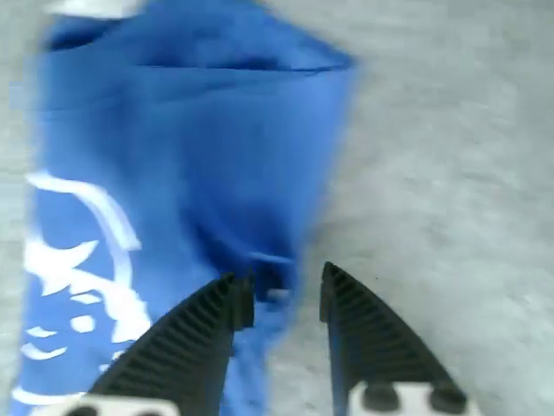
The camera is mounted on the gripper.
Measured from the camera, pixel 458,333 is 20.8 cm away.
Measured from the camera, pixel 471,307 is 20.3 cm away.
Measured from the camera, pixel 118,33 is 17.6 cm away.
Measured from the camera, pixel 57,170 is 19.6 cm away.
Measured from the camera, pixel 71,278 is 21.4 cm away.
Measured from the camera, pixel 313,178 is 18.9 cm away.
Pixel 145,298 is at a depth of 21.4 cm.
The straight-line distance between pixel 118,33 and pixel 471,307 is 21.3 cm.
